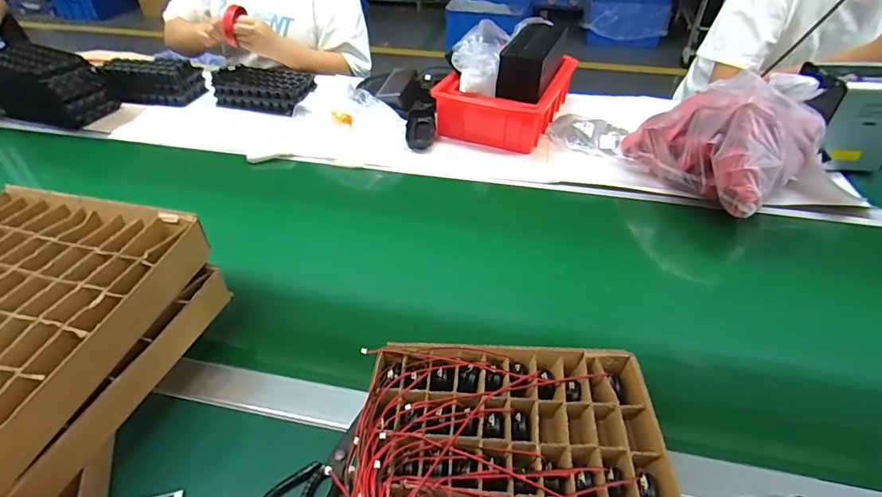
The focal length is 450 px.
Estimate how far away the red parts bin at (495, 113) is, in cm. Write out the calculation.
Edges: (430, 91), (574, 71)
True size ≈ 28.6 cm
Size in the image = √((574 - 430)² + (91 - 71)²) = 145 px
Depth = focal length · true size / size in the image = 450 · 28.6 / 145 = 88.8 cm
